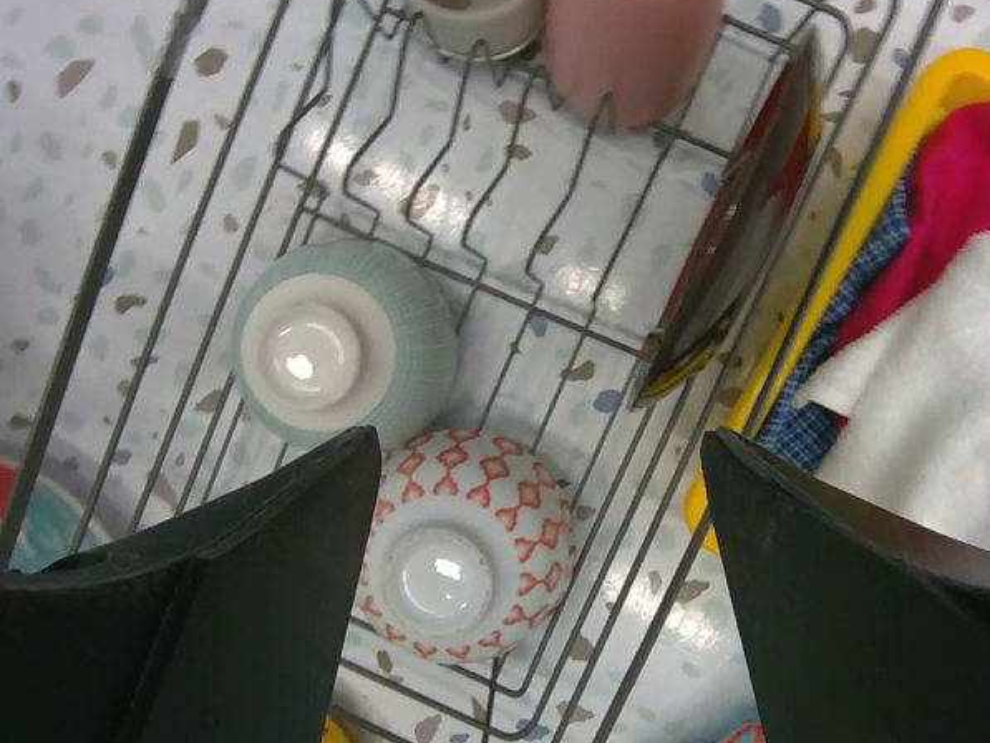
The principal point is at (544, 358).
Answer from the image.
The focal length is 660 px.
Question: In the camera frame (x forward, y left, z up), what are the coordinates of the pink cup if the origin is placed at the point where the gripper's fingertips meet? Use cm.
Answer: (8.2, -3.4, 14.0)

